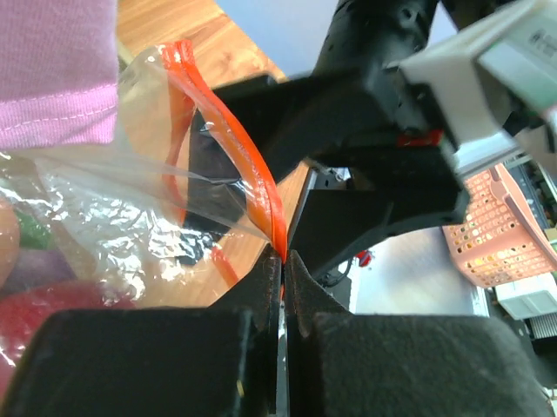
Depth to the orange zip strip at pixel (252, 174), please. Answer in mm. Tell me briefly. 137 millimetres from the camera.
Point (394, 89) — depth? Answer in mm. Answer in a sentence. The camera is 119 millimetres from point (394, 89).
How distant is point (419, 250) from the orange zip strip at pixel (252, 174)? Answer in mm. Answer in a sentence. I'd say 640 millimetres.
farther from camera: point (228, 104) than point (419, 250)? Answer yes or no. no
